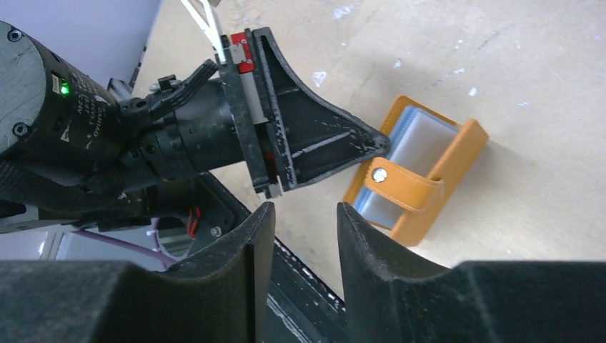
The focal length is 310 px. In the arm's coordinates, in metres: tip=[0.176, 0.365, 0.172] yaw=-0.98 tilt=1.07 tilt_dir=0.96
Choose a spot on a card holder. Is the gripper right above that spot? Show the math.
Card holder: pixel (404, 184)
Going straight down, the gripper lands at: (379, 203)
Offset right in the picture ≈ 0.025 m
Offset up in the picture ≈ 0.014 m
Picture right, in the arm's axes = (cos(yaw), sin(yaw)) = (cos(-0.98), sin(-0.98)) = (0.557, -0.830)
Picture up, in the arm's axes = (-sin(yaw), cos(yaw)) = (0.830, 0.557)
Move = offset right * picture right + offset up * picture up = 0.025 * (0.557, -0.830) + 0.014 * (0.830, 0.557) = (0.026, -0.013) m
New position = tip + move = (0.176, 0.365) + (0.026, -0.013) = (0.202, 0.352) m
Distance to move = sqrt(0.026^2 + (-0.013)^2) = 0.029 m
Lined up (within 0.02 m)? 0.029 >= 0.02, so no
